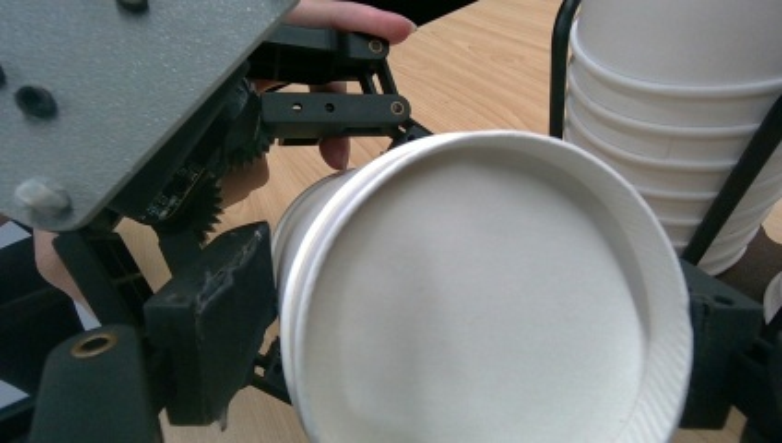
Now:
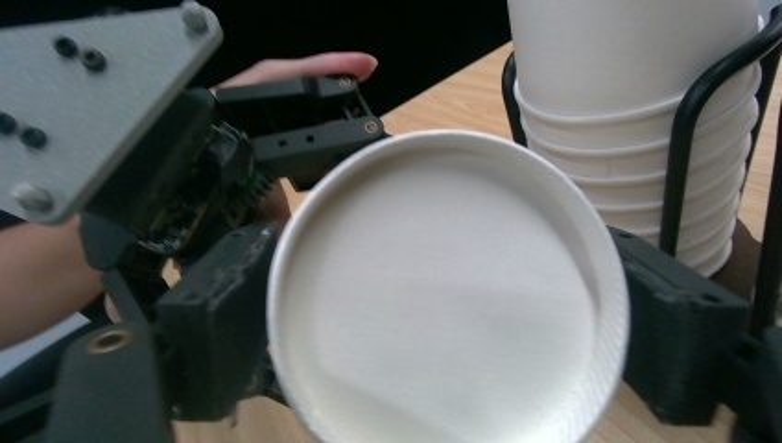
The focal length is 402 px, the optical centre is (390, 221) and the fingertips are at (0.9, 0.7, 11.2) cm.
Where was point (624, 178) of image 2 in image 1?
[683, 162]
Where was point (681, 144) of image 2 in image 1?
[769, 135]
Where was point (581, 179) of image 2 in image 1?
[631, 157]
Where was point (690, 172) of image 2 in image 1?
[767, 163]
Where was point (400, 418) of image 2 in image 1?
out of view
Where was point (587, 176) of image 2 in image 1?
[639, 154]
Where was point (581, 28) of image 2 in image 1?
out of view
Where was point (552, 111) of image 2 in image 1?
[617, 70]
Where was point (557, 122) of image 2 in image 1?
[621, 85]
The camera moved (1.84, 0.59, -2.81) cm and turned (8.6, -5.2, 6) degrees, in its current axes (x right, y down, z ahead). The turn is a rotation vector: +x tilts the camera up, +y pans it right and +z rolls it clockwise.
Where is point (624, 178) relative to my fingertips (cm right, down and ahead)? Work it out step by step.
Match in image 1: (683, 162)
Lens distortion: small
Without the rotation = (683, 162) rotated by (-8.6, 5.2, -6) degrees = (732, 187)
Parallax in x = 732 - 624 = 108 px
Pixels from centre = 732 - 390 = 342 px
Depth = (focal length · move right - pixels from centre · move ahead) / parallax = (402 · 1.84 - 342 · (-2.81)) / 108 = (739.68 - (-961.02)) / 108 = 1700.7 / 108 = 15.7 cm
Right of the camera = (x - centre x) · depth / focal length = (624 - 390) · 15.7 / 402 = 9.1 cm
Down from the camera = (y - centre y) · depth / focal length = (178 - 221) · 15.7 / 402 = -1.7 cm
From the fingertips = (right, down, depth) - fingertips = (9.1, -1.7, 15.7) - (0.9, 0.7, 11.2) = (8.2, -2.4, 4.5) cm
Between the fingers? no
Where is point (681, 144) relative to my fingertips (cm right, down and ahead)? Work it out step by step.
Match in image 1: (769, 135)
Lens distortion: small
Without the rotation = (769, 135) rotated by (-8.6, 5.2, -6) degrees = (822, 148)
Parallax in x = 822 - 681 = 141 px
Pixels from centre = 822 - 390 = 432 px
Depth = (focal length · move right - pixels from centre · move ahead) / parallax = (402 · 1.84 - 432 · (-2.81)) / 141 = (739.68 - (-1213.92)) / 141 = 1953.6 / 141 = 13.9 cm
Right of the camera = (x - centre x) · depth / focal length = (681 - 390) · 13.9 / 402 = 10.1 cm
Down from the camera = (y - centre y) · depth / focal length = (144 - 221) · 13.9 / 402 = -2.7 cm
From the fingertips = (right, down, depth) - fingertips = (10.1, -2.7, 13.9) - (0.9, 0.7, 11.2) = (9.2, -3.4, 2.7) cm
Between the fingers? no
